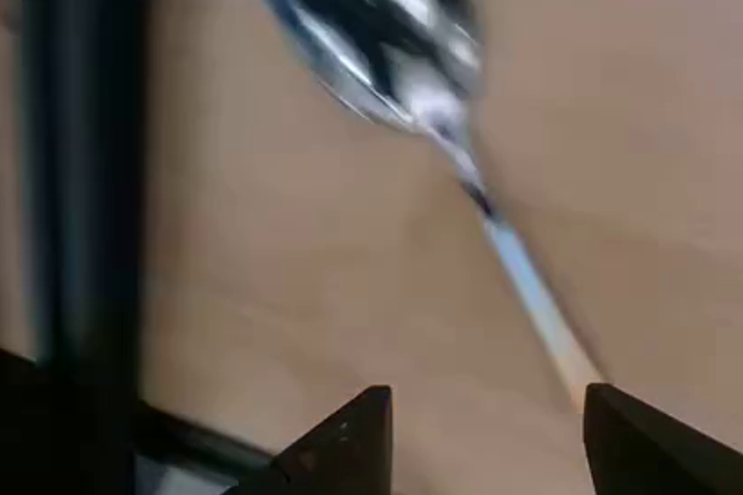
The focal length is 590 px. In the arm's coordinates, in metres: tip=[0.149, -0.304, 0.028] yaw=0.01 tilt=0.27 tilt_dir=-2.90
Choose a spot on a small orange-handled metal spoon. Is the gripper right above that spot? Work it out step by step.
Small orange-handled metal spoon: at (523, 275)
Going straight down, the gripper lands at: (510, 340)
Gap right in the image ≈ 0.002 m
Gap up in the image ≈ 0.016 m
Image right, in the arm's axes = (cos(yaw), sin(yaw)) = (cos(0.01), sin(0.01)) = (1.000, 0.010)
Image up, in the arm's axes = (-sin(yaw), cos(yaw)) = (-0.010, 1.000)
Move = gap right · image right + gap up · image up = 0.002 · (1.000, 0.010) + 0.016 · (-0.010, 1.000) = (0.002, 0.016) m
New position = tip + move = (0.149, -0.304) + (0.002, 0.016) = (0.151, -0.288) m
Distance to move = √(0.002² + 0.016²) = 0.016 m
Lined up (within 0.02 m)? 0.016 < 0.02, so yes
